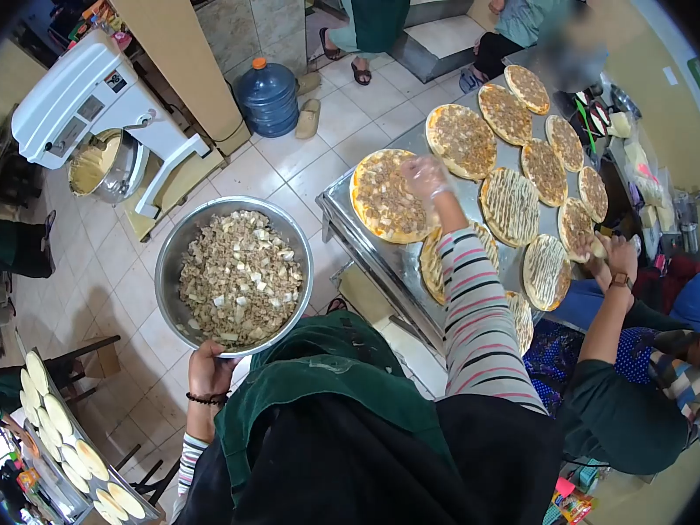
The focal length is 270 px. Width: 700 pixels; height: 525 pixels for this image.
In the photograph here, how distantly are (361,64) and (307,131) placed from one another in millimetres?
561

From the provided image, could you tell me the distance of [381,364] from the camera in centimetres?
44.0

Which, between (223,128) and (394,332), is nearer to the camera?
(223,128)

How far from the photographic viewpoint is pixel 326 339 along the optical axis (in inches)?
19.23

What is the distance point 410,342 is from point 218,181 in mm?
1265

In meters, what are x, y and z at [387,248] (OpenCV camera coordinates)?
(0.096, -0.037, 0.693)

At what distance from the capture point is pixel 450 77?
4.396 feet

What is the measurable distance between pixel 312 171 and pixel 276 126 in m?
0.312

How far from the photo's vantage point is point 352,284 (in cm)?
127.4

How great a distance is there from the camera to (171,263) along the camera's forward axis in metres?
0.387

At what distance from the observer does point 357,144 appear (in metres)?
1.287

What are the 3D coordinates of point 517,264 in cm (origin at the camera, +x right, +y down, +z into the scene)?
(42.7, 0.0, 59.2)

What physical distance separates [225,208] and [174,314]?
0.207 m

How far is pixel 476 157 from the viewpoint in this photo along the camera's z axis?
22.20 inches

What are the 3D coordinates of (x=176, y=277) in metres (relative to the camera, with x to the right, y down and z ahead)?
(-0.305, 0.023, 0.402)

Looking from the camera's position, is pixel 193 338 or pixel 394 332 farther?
pixel 394 332

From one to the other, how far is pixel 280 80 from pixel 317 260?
0.859 m

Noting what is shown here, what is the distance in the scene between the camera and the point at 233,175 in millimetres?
1228

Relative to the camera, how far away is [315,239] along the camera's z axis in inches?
49.17

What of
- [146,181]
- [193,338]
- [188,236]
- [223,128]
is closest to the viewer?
[193,338]

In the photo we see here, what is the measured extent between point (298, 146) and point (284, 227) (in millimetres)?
986

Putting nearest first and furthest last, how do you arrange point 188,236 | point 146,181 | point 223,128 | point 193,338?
1. point 193,338
2. point 188,236
3. point 223,128
4. point 146,181
